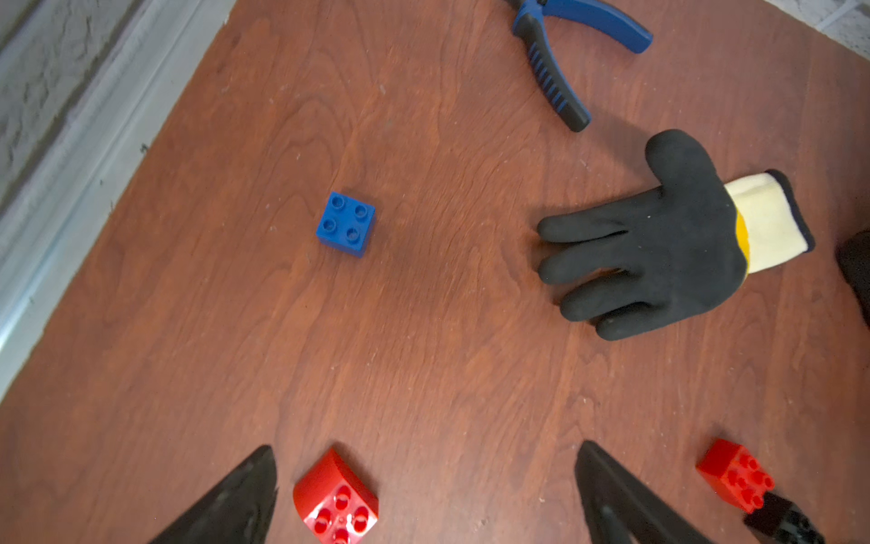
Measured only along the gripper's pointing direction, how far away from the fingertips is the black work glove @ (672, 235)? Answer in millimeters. 177 millimeters or so.
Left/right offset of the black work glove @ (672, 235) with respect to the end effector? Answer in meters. 0.201 meters to the right, roughly.
